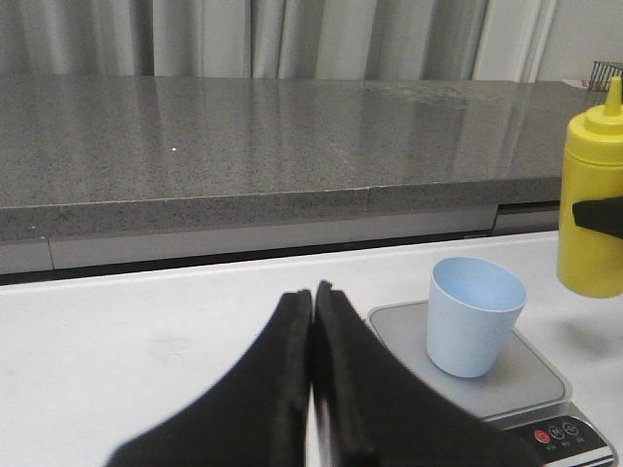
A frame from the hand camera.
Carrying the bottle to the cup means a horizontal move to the left in the frame.
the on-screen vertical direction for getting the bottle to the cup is down
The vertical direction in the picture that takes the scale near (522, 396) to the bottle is up.
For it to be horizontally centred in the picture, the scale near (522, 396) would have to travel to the left.
